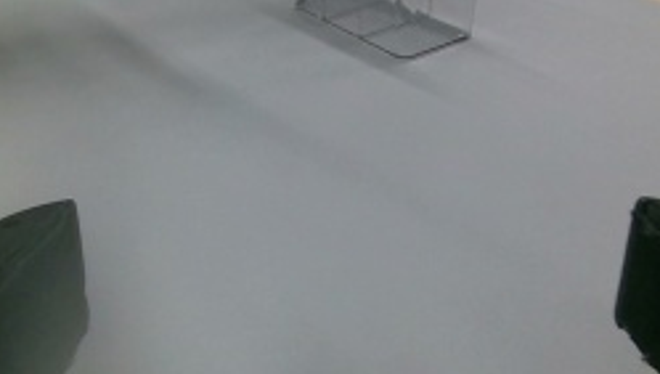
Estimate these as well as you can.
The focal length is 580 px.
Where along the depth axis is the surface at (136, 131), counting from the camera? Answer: 294 mm.
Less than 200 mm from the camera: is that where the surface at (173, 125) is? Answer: No.
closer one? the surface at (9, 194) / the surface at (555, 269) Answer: The surface at (555, 269).
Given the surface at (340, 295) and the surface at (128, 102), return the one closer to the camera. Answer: The surface at (340, 295).
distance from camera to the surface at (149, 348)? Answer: 185 mm.
